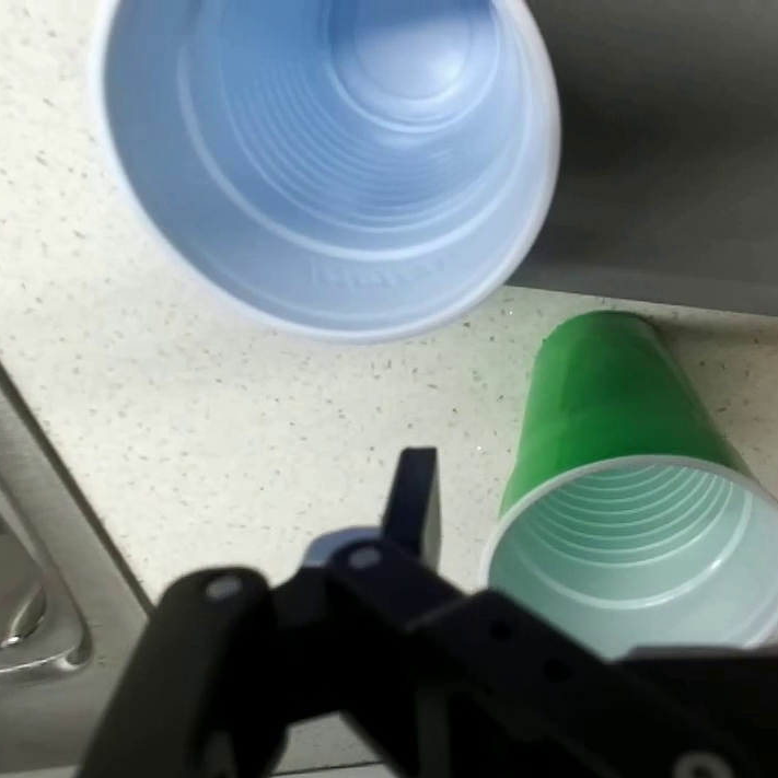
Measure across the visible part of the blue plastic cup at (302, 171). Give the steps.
Real span ≈ 9.0 cm
Edge pixels: (116, 171), (556, 171)
Span in the image = 556 − 116 = 440 px
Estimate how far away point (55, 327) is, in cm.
32.2
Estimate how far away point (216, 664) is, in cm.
9.1
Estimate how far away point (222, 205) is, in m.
0.19
